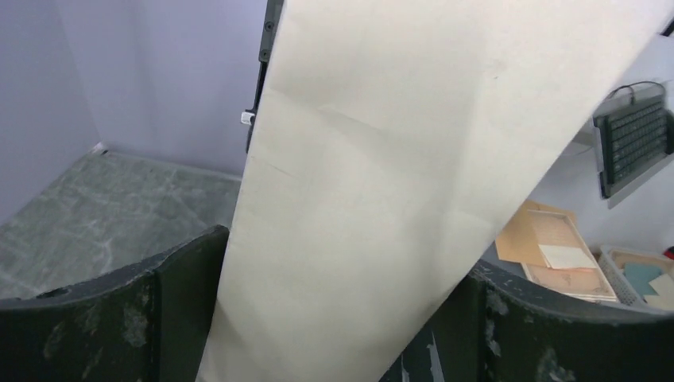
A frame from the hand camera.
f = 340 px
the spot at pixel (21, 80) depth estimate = 25 in
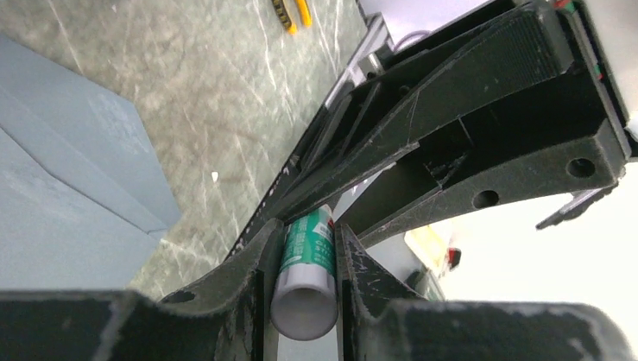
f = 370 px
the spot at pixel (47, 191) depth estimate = 11 in
